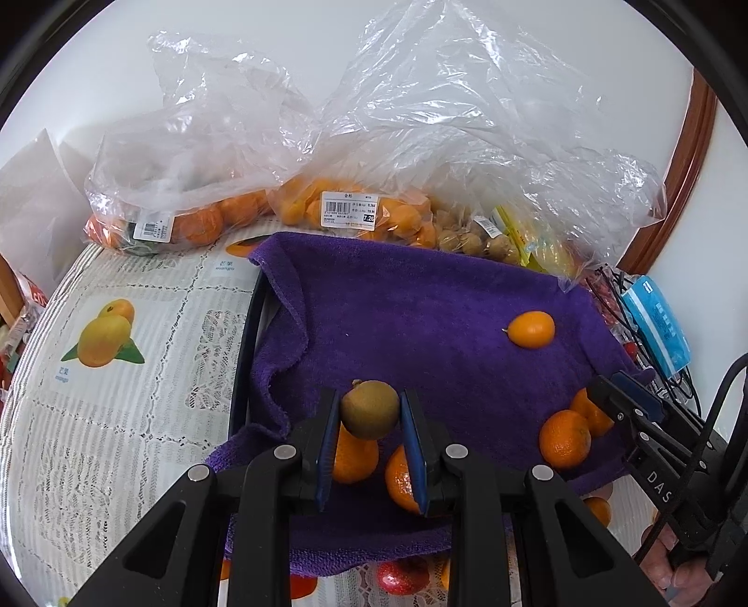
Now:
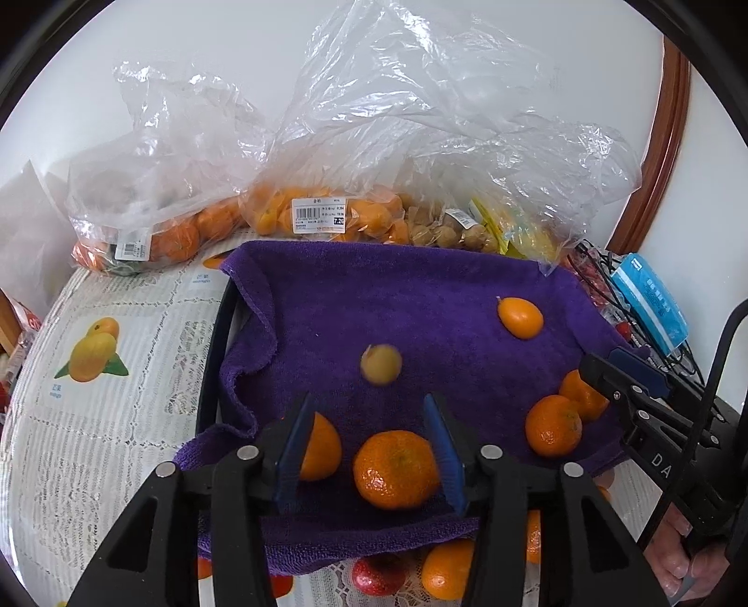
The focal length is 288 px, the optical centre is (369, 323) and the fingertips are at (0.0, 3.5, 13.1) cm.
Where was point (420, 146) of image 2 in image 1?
[458, 152]
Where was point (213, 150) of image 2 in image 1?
[255, 135]
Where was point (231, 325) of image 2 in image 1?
[260, 318]
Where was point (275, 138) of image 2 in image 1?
[321, 130]
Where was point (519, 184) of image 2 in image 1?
[551, 202]
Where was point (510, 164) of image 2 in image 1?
[543, 181]
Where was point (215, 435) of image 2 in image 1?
[247, 436]
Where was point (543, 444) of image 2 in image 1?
[556, 456]
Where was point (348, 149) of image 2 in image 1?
[387, 148]
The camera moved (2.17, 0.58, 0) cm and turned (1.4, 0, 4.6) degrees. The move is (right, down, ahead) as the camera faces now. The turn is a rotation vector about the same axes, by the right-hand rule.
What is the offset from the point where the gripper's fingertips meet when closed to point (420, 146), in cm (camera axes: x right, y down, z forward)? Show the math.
Match in image 1: (458, 152)
Lens distortion: too large to triangulate
Estimated depth ≈ 21.2 cm
Right of the camera ≈ 4.4 cm
Down from the camera ≈ -15.3 cm
Offset = (right, down, depth) − fingertips = (4.4, -15.3, 21.2) − (0.0, 3.5, 13.1) = (4.4, -18.8, 8.1) cm
Between the fingers? no
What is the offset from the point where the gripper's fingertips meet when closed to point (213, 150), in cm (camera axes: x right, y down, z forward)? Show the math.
Match in image 1: (255, 135)
Lens distortion: too large to triangulate
Estimated depth ≈ 14.5 cm
Right of the camera ≈ -10.4 cm
Down from the camera ≈ -11.5 cm
Offset = (right, down, depth) − fingertips = (-10.4, -11.5, 14.5) − (0.0, 3.5, 13.1) = (-10.4, -15.0, 1.4) cm
Between the fingers? no
